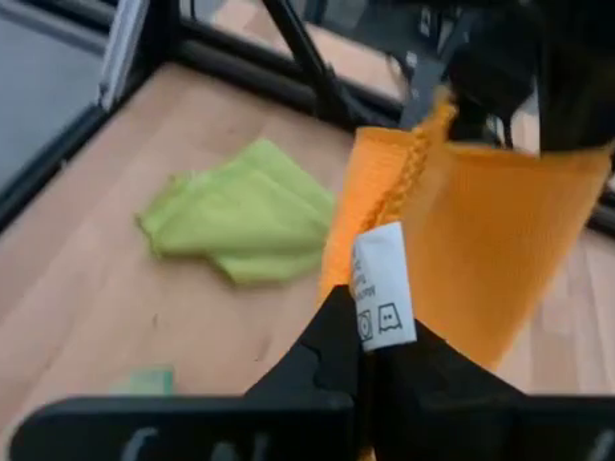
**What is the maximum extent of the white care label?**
~2.2 cm.

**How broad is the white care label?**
~1.0 cm.

